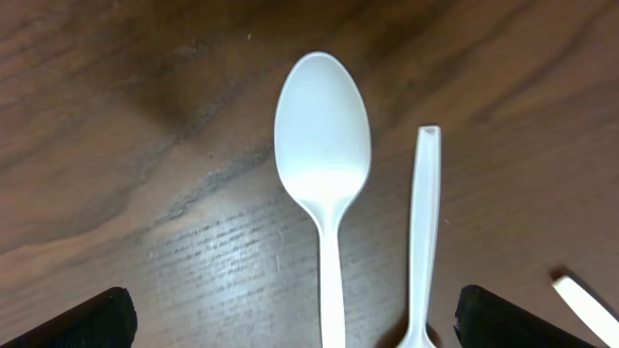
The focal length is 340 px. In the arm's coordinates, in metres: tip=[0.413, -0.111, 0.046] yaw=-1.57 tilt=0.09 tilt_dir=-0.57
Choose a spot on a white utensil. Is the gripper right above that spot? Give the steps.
White utensil: at (589, 310)
Spot straight below the gripper: (282, 223)
Offset right in the image ~ 0.152 m
Offset up in the image ~ -0.048 m
Image right, in the arm's axes = (cos(yaw), sin(yaw)) = (cos(-1.57), sin(-1.57)) = (0.001, -1.000)
Image up, in the arm's axes = (-sin(yaw), cos(yaw)) = (1.000, 0.001)
Move = offset right * image right + offset up * image up = 0.152 * (0.001, -1.000) + (-0.048) * (1.000, 0.001) = (-0.048, -0.152) m
Target = tip + move = (0.413, -0.111) + (-0.048, -0.152) = (0.365, -0.263) m
Length of the move = sqrt((-0.048)**2 + (-0.152)**2) = 0.159 m
Lined up (within 0.02 m)? 0.159 >= 0.02, so no
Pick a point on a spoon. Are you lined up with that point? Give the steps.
Spoon: at (321, 133)
Spot straight below the gripper: (282, 223)
Offset right in the image ~ 0.014 m
Offset up in the image ~ 0.040 m
Image right, in the arm's axes = (cos(yaw), sin(yaw)) = (cos(-1.57), sin(-1.57)) = (0.001, -1.000)
Image up, in the arm's axes = (-sin(yaw), cos(yaw)) = (1.000, 0.001)
Move = offset right * image right + offset up * image up = 0.014 * (0.001, -1.000) + 0.040 * (1.000, 0.001) = (0.040, -0.014) m
Target = tip + move = (0.413, -0.111) + (0.040, -0.014) = (0.453, -0.125) m
Length of the move = sqrt(0.040**2 + (-0.014)**2) = 0.042 m
Lined up (within 0.02 m)? 0.042 >= 0.02, so no
